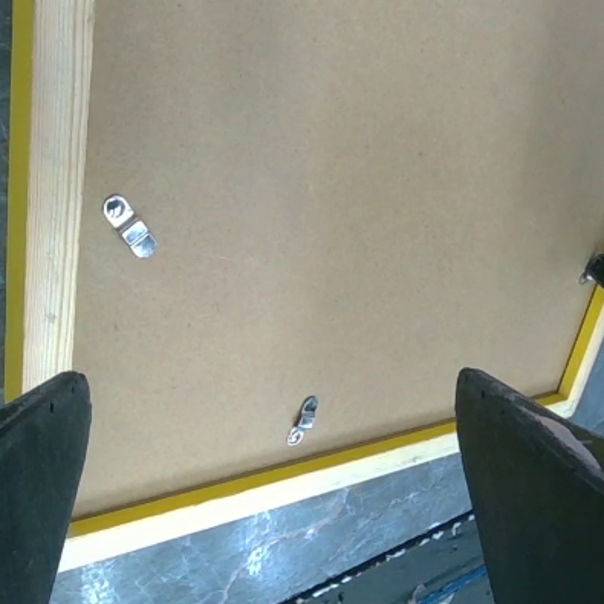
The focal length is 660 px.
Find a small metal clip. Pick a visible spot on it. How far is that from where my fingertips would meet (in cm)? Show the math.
Where the fingertips would meet: pixel (269, 383), depth ≈ 14.9 cm
Small metal clip: pixel (121, 217), depth ≈ 20.6 cm
Forward = object depth - fingertip depth = 20.6 - 14.9 = 5.7 cm
Right of the fingertips ≈ -4.7 cm
Down from the fingertips ≈ -4.4 cm
Total distance = √(forward² + right² + down²) = √(5.7² + (-4.7)² + (-4.4)²) = 8.6 cm
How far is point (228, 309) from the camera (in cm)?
24.4
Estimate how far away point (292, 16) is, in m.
0.21
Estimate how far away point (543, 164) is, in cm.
31.6
